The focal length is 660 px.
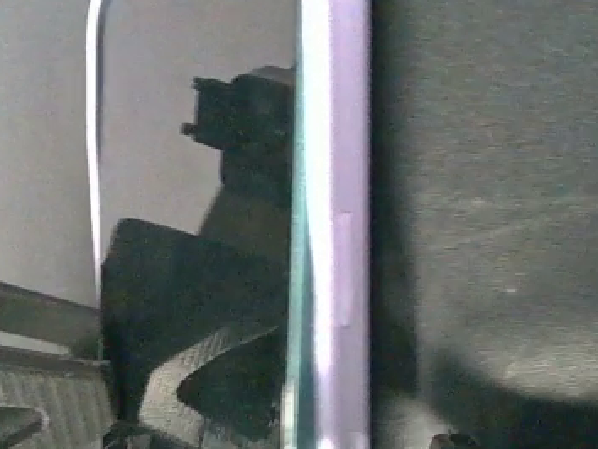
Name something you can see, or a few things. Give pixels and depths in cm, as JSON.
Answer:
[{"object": "screen", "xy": [195, 137], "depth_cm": 12.8}]

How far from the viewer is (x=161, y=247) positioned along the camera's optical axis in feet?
0.457

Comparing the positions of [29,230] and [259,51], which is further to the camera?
[29,230]

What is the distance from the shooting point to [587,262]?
0.081 meters

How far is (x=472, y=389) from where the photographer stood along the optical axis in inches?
3.72

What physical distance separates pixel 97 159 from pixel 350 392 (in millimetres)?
93

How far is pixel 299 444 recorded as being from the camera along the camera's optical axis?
4.10 inches

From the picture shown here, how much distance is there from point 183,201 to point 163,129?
0.055 feet

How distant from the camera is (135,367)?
0.150 metres

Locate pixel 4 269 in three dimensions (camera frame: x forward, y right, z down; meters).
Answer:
(0.243, -0.110, 0.017)

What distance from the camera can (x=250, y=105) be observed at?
115 mm

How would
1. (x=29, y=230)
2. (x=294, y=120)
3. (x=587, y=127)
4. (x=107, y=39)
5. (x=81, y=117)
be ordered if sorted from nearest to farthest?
(x=587, y=127)
(x=294, y=120)
(x=107, y=39)
(x=81, y=117)
(x=29, y=230)

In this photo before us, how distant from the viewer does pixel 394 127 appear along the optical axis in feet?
0.327

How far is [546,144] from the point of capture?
0.083 meters

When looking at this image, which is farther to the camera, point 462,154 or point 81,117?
point 81,117

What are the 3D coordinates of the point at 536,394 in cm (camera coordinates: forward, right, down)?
(8.7, 3.1, 2.2)

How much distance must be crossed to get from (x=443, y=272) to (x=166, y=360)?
69 millimetres
